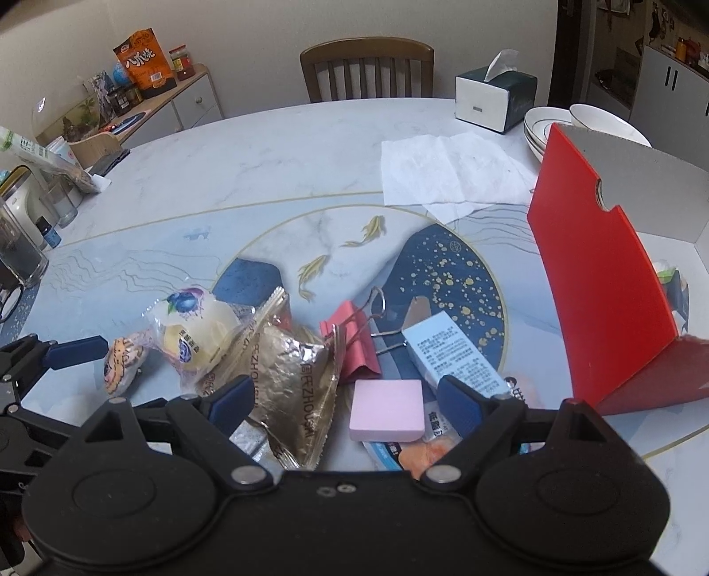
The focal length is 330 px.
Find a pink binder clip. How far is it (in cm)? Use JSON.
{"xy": [360, 363], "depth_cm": 19.8}
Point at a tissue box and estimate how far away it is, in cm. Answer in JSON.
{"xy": [496, 104], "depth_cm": 36.8}
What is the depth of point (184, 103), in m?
0.82
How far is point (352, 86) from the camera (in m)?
1.00
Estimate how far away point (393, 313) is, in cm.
24.6
